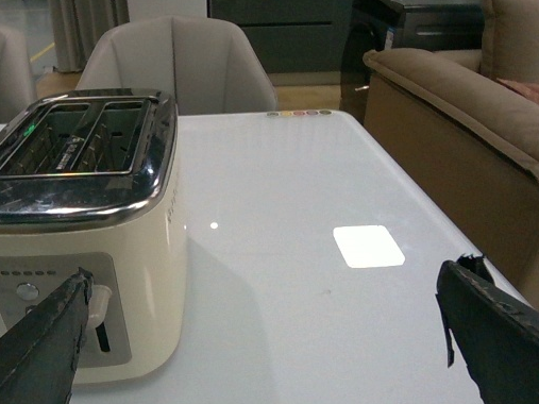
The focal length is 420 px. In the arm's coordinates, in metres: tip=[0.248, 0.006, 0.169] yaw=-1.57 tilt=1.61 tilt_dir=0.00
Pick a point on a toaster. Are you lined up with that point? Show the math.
Toaster: pixel (67, 229)
Going straight down, the gripper lands: below the picture
Error right in the picture ~ -0.096 m
Error up in the picture ~ 0.130 m
Picture right, in the arm's axes = (cos(yaw), sin(yaw)) = (cos(-1.57), sin(-1.57)) = (0.001, -1.000)
Picture up, in the arm's axes = (-sin(yaw), cos(yaw)) = (1.000, 0.001)
Move = error right * picture right + error up * picture up = -0.096 * (0.001, -1.000) + 0.130 * (1.000, 0.001) = (0.130, 0.096) m
Goal = tip + move = (0.248, 0.006) + (0.130, 0.096) = (0.378, 0.102) m
Length of the move = sqrt(0.130**2 + 0.096**2) = 0.162 m
Lined up (within 0.02 m)? 0.162 >= 0.02, so no
